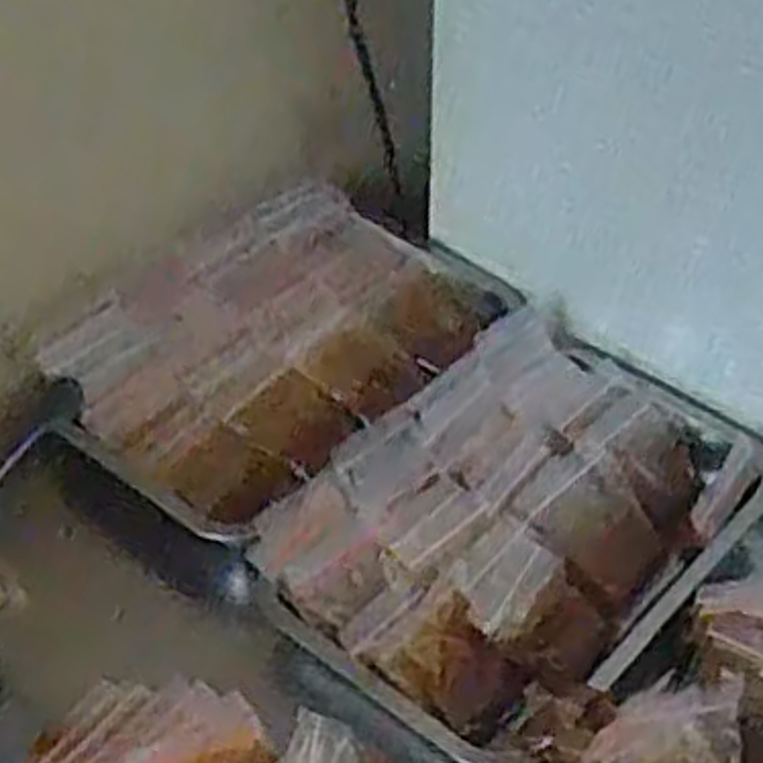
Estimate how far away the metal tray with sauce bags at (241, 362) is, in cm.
83.4
